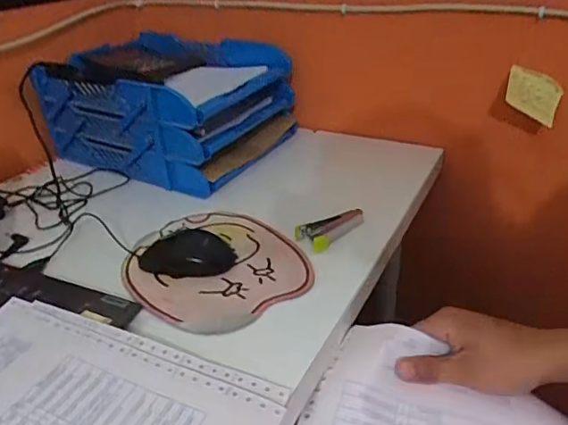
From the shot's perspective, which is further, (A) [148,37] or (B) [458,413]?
(A) [148,37]

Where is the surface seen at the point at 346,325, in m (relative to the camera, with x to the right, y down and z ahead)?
(0.062, 0.113, 0.520)

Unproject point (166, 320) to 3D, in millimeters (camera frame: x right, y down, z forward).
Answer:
(-116, 107, 515)

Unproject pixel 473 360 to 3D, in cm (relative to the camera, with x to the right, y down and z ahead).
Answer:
(17.0, 13.3, 46.7)

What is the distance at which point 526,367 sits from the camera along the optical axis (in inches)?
18.10

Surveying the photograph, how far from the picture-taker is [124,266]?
60.3 centimetres

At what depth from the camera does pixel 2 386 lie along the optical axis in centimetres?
42.3

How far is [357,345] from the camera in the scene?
0.50 meters

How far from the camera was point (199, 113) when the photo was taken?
66.9 cm

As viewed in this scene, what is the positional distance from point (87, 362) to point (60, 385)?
2.8 centimetres

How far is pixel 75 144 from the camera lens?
845mm

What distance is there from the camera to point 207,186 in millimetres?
731

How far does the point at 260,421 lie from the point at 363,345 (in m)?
0.14

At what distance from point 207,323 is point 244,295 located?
5.2 cm

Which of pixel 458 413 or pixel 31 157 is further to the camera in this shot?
pixel 31 157

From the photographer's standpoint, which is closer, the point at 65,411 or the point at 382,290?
the point at 65,411

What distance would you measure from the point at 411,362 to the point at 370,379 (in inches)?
1.58

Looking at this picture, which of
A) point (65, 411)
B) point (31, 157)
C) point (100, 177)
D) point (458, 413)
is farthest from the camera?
point (31, 157)

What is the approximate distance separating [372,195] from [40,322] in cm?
67.0

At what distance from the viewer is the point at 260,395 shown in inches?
16.71

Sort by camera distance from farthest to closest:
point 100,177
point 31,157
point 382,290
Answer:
point 31,157
point 100,177
point 382,290

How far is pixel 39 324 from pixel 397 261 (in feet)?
1.43

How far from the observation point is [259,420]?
0.41 metres
